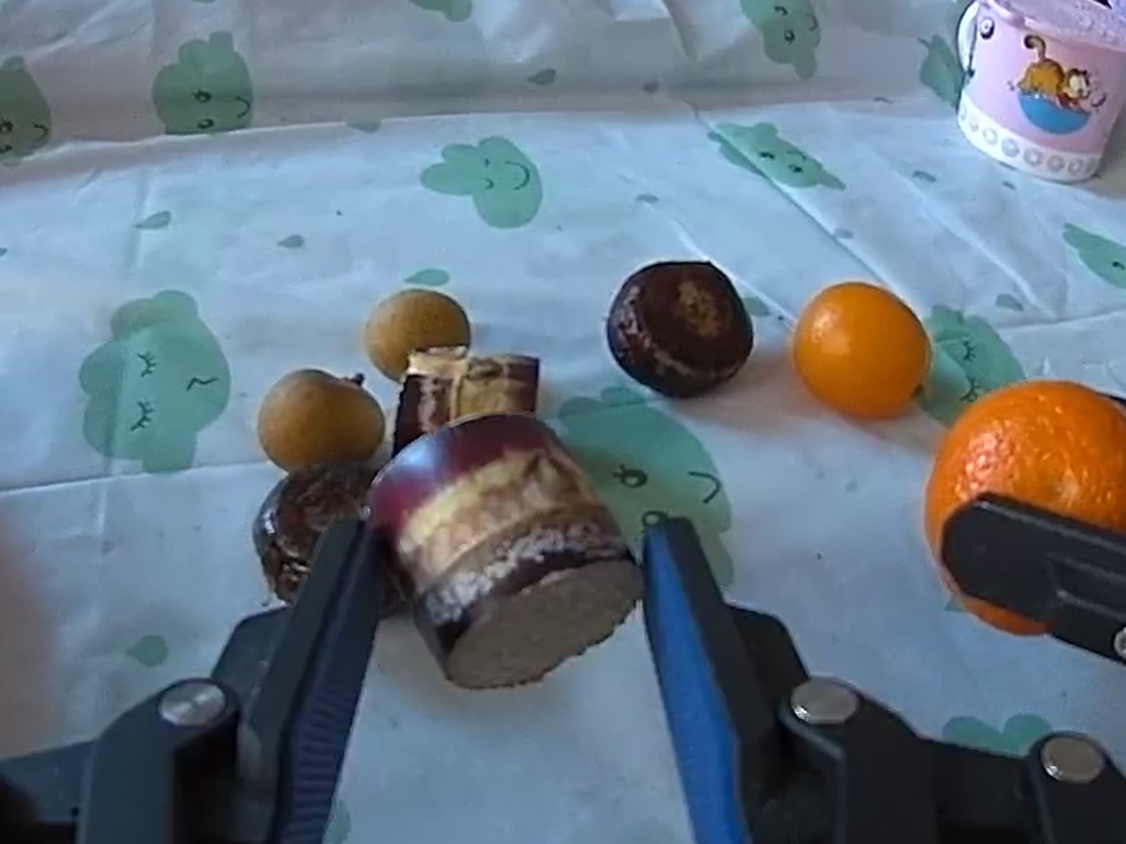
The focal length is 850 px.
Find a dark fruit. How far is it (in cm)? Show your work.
Location: (683, 333)
Edge pixels: (647, 267), (708, 390)
Span in pixels = √((708 − 647)² + (390 − 267)²) = 137 px
Actual span ≈ 3.6 cm
Depth = focal length × actual span ÷ span in pixels = 850 × 3.6 ÷ 137 = 22.3 cm
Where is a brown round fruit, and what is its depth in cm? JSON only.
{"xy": [313, 415], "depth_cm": 18.2}
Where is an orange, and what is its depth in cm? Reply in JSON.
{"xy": [1054, 446], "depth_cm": 12.0}
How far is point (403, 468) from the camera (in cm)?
12.1
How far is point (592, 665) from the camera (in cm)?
15.8
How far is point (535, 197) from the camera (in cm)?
30.5
